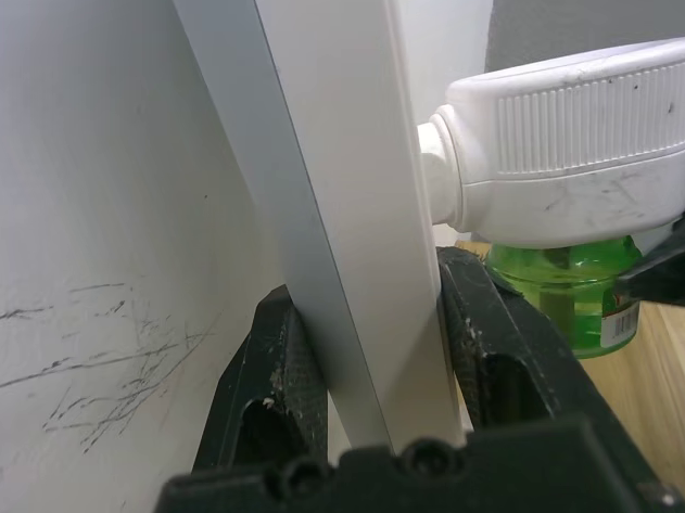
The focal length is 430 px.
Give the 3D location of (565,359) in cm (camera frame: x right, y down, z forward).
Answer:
(3.2, 1.5, 6.0)

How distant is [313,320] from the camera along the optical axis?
0.257 feet

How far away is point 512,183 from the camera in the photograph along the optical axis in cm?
8.8

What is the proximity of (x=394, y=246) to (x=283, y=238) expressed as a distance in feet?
0.060

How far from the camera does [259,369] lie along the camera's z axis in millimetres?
66

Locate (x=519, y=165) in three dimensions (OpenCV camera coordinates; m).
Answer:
(0.036, -0.018, 0.086)

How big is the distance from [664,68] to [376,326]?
0.070 metres

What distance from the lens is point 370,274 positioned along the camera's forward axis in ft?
0.234

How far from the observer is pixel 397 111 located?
6.4 cm

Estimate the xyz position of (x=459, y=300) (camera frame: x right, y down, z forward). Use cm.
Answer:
(1.9, 0.7, 6.9)

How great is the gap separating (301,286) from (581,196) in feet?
0.197

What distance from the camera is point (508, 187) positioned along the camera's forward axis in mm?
88

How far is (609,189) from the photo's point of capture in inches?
3.38

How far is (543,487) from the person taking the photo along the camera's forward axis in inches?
1.76

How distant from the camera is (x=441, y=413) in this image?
0.089 m

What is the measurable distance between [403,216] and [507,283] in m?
0.023

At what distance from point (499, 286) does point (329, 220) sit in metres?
0.032

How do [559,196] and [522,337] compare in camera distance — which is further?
[559,196]

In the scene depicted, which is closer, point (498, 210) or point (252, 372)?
point (252, 372)

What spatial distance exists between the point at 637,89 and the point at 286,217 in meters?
0.069

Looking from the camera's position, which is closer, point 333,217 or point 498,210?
point 333,217
